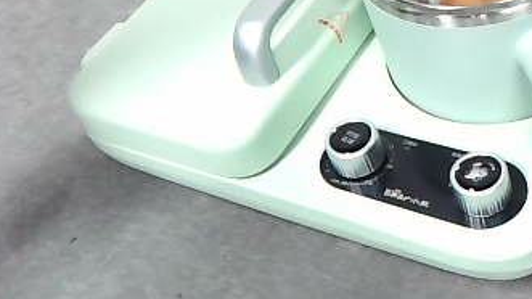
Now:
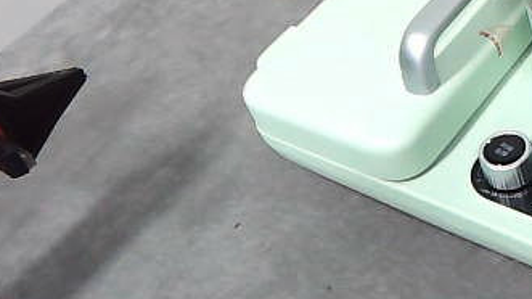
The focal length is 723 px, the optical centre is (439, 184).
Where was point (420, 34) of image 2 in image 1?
[253, 24]
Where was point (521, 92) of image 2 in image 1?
[365, 78]
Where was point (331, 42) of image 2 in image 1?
[162, 37]
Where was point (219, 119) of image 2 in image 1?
[46, 128]
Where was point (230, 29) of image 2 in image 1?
[54, 30]
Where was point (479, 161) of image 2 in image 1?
[327, 151]
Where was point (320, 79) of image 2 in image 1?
[152, 77]
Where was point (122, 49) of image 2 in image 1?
out of view
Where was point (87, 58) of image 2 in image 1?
out of view
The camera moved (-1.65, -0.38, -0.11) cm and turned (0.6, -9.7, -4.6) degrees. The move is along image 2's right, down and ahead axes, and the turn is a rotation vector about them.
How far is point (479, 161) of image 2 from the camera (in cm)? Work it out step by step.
Match in image 1: (327, 151)
Lens distortion: small
With the camera's turn undone = (327, 151) rotated by (-0.6, 9.7, 4.6) degrees = (453, 155)
Shift in x = 453 - 479 = -26 px
Pixels from centre = 453 - 439 = 14 px
Depth = (focal length * move right - pixels from centre * move ahead) / shift = (723 * (-1.65) - 14 * (-0.11)) / (-26) = (-1192.95 - (-1.54)) / (-26) = -1191.41 / (-26) = 45.8 cm
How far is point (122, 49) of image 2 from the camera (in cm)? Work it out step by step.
Match in image 1: out of view, so can't triangulate
Depth by eye ~ 77.3 cm
